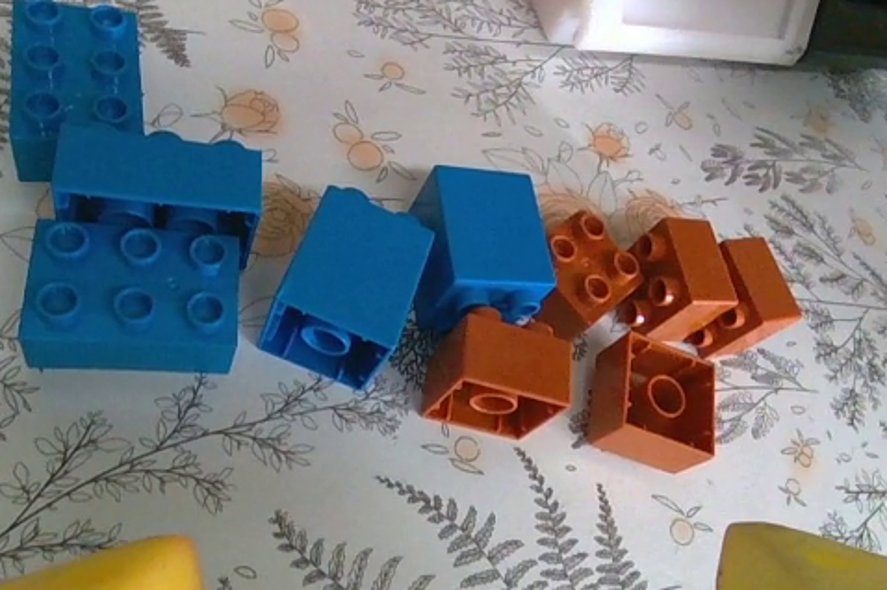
Question: If the blue lego near column 347, row 290 were moved halfway toward the orange-brown block near column 500, row 375, would it then be right of the orange-brown block near column 500, row 375 in the camera's view?
(a) no
(b) yes
Answer: a

Question: Which direction, left or right, would the blue lego near column 347, row 290 need to go to end up on the other side of the orange-brown block near column 500, row 375 as seen by the camera?
(a) right
(b) left
Answer: a

